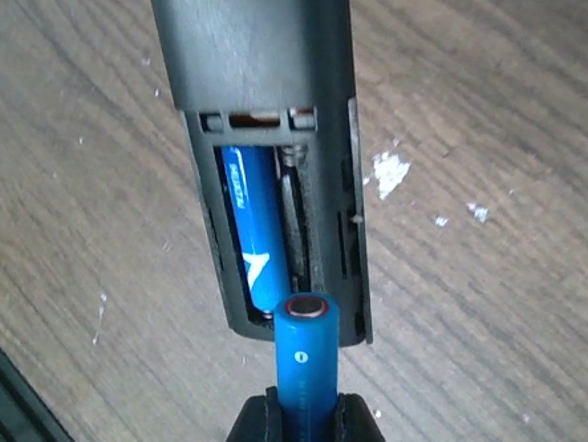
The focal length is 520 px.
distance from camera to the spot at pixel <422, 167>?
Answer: Approximately 22.8 cm
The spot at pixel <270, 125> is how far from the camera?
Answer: Approximately 10.6 cm
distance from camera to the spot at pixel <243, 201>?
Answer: Approximately 11.5 cm
